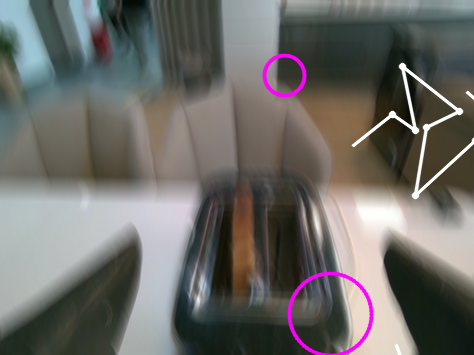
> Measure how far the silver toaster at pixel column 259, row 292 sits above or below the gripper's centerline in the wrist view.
That's 0.14 m down, gripper frame.
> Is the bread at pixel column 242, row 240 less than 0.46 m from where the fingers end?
yes
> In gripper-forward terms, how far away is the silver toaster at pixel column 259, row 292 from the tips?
Approx. 0.10 m.
